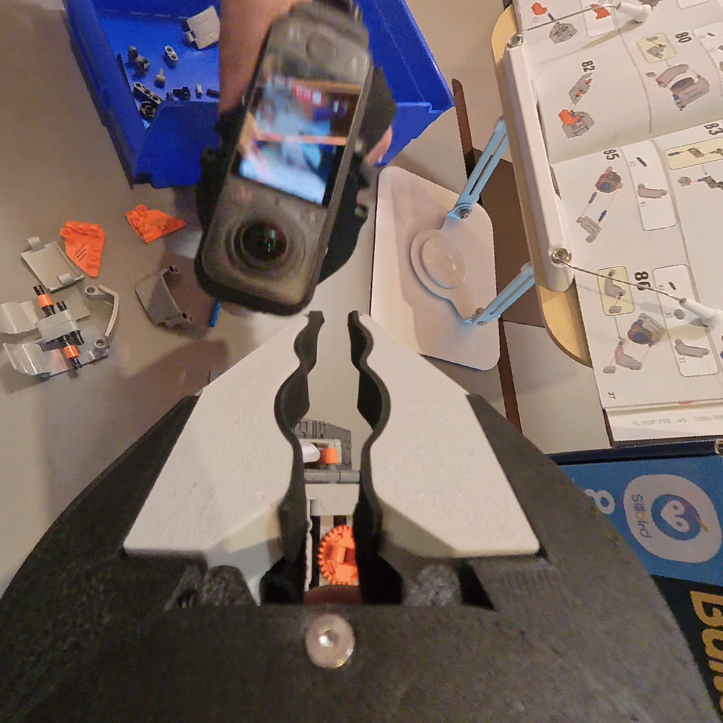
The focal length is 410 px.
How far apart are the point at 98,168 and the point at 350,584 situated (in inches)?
14.08

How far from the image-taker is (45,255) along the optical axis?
0.282 metres

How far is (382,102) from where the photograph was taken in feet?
0.710

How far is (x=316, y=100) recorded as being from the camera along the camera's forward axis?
0.153 metres

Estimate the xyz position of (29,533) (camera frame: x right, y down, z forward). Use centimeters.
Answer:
(-20.4, 10.5, 24.1)

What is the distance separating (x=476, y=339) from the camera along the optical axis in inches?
18.45

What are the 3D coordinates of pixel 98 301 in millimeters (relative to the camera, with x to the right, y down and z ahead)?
(-197, -45, 294)

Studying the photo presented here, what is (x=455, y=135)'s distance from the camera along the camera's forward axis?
563mm

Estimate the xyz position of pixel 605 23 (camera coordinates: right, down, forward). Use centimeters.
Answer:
(18.7, -26.1, 32.9)

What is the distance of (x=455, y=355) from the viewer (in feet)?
1.466

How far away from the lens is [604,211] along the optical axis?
28.7 cm

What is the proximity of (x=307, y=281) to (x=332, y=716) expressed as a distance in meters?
0.126

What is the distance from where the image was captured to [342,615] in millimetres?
52

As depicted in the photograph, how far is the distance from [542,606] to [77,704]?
5.7 centimetres

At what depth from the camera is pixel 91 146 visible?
0.321 metres

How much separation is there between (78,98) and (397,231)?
31.4 centimetres
